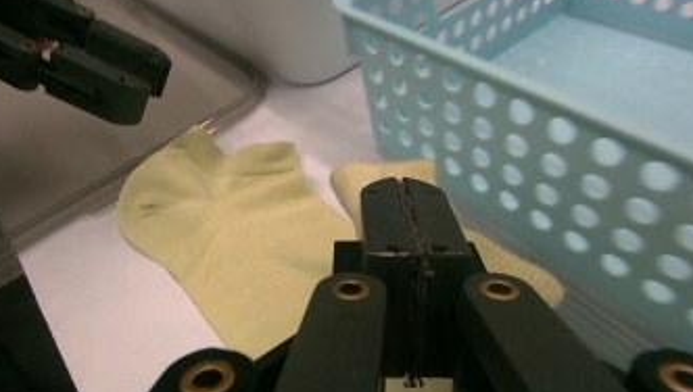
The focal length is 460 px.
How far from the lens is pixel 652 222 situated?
13.3 centimetres

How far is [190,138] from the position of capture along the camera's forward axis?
0.24 meters

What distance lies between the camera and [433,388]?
153 millimetres

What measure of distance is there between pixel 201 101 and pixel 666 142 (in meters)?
0.26

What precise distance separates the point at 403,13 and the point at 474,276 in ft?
0.58

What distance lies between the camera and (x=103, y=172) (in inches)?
10.40

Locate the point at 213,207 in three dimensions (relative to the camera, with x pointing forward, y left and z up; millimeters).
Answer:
(233, 67, -6)

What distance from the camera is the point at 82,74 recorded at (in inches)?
7.70

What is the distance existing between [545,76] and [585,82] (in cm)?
2.2

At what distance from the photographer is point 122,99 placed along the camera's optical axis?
20.3 cm

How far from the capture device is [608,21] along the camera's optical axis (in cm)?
29.5

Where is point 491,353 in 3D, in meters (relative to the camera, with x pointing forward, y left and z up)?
(0.061, -0.020, -0.021)

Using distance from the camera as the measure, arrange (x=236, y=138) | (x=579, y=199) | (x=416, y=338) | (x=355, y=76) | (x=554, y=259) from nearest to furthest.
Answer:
1. (x=416, y=338)
2. (x=579, y=199)
3. (x=554, y=259)
4. (x=236, y=138)
5. (x=355, y=76)

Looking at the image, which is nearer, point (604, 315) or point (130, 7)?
point (604, 315)

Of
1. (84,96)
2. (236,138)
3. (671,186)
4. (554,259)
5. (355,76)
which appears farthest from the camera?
(355,76)

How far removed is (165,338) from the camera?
19.0 centimetres

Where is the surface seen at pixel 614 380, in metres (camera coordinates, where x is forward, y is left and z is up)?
(0.053, -0.032, -0.022)

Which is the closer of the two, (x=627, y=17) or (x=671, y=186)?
(x=671, y=186)

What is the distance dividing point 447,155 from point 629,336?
97mm

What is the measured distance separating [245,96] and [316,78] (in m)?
0.05

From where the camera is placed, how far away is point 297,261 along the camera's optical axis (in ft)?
0.67

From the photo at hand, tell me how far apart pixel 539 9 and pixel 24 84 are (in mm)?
291

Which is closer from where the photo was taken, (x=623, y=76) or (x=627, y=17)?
(x=623, y=76)
